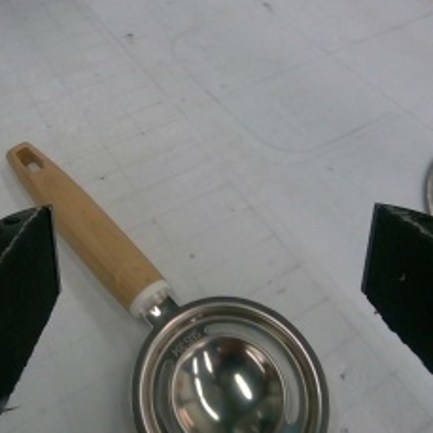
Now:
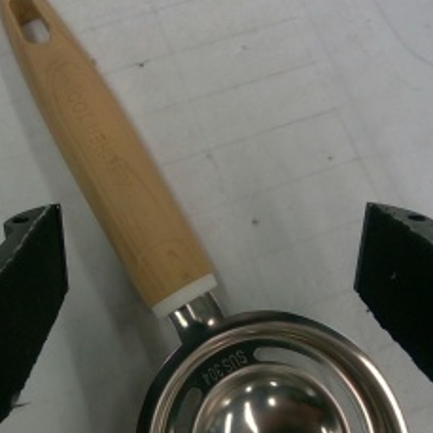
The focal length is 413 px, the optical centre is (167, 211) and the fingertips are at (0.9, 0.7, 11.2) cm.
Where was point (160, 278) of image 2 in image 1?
[131, 284]
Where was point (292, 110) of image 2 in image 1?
[202, 187]
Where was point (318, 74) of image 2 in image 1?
[215, 165]
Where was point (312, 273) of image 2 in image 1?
[237, 280]
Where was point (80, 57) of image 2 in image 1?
[64, 176]
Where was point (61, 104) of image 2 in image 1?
[55, 200]
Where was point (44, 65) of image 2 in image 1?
[42, 181]
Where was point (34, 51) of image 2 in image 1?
[35, 176]
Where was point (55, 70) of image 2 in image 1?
[49, 183]
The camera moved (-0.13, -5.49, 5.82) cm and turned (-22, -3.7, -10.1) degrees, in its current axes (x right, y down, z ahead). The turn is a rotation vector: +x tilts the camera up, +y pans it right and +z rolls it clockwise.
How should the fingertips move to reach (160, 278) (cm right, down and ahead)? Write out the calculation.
Same point in image 1: (131, 284)
Lens distortion: small
Corrected for the turn = (131, 284) rotated by (22, 3.7, 10.1) degrees = (160, 119)
Disparity in y = 119 - 278 = -159 px
Pixels from centre = 119 - 211 = -92 px
Depth = (focal length · move down - pixels from centre · move ahead) / disparity = (413 · (-5.49) - (-92) · 5.82) / (-159) = (-2267.37 - (-535.44)) / (-159) = -1731.93 / (-159) = 10.9 cm
Right of the camera = (x - centre x) · depth / focal length = (160 - 167) · 10.9 / 413 = -0.2 cm
Down from the camera = (y - centre y) · depth / focal length = (278 - 211) · 10.9 / 413 = 1.8 cm
Offset = (right, down, depth) - fingertips = (-0.2, 1.8, 10.9) - (0.9, 0.7, 11.2) = (-1.1, 1.1, -0.3) cm
Is that point where the fingertips would close? yes
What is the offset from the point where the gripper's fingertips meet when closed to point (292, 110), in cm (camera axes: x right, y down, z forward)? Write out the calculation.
Same point in image 1: (202, 187)
Lens distortion: small
Corrected for the turn = (202, 187) rotated by (22, 3.7, 10.1) degrees = (253, 26)
Disparity in y = 26 - 110 = -84 px
Pixels from centre = 26 - 211 = -185 px
Depth = (focal length · move down - pixels from centre · move ahead) / disparity = (413 · (-5.49) - (-185) · 5.82) / (-84) = (-2267.37 - (-1076.7)) / (-84) = -1190.67 / (-84) = 14.2 cm
Right of the camera = (x - centre x) · depth / focal length = (292 - 167) · 14.2 / 413 = 4.3 cm
Down from the camera = (y - centre y) · depth / focal length = (110 - 211) · 14.2 / 413 = -3.5 cm
Offset = (right, down, depth) - fingertips = (4.3, -3.5, 14.2) - (0.9, 0.7, 11.2) = (3.4, -4.2, 3.0) cm
Is that point where the fingertips would close? no
